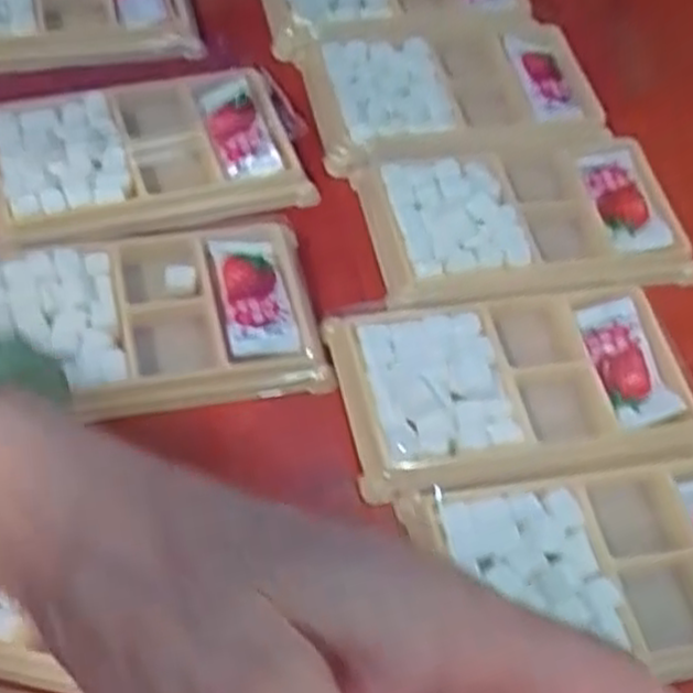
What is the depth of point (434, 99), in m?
0.39
